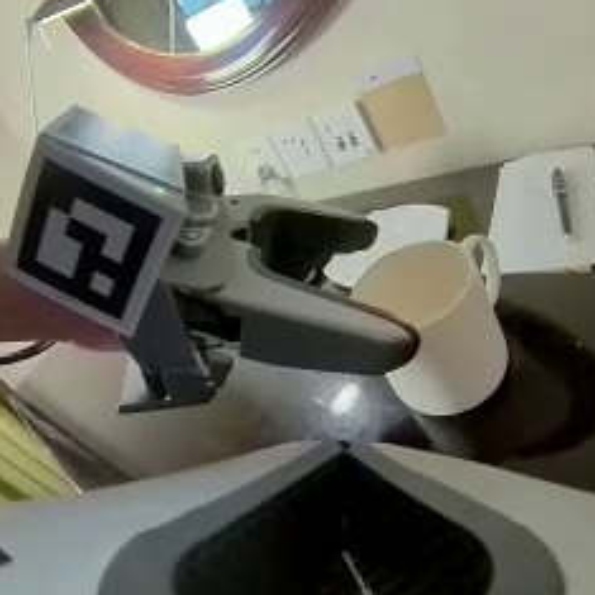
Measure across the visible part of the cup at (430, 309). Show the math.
Physical size ≈ 11.5 cm
Edge pixels: (413, 244), (459, 413)
Size in pixels = √((459 - 413)² + (413 - 244)²) = 175 px
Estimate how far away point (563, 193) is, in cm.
36.0
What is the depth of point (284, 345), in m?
0.163
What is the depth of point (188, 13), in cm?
56.9
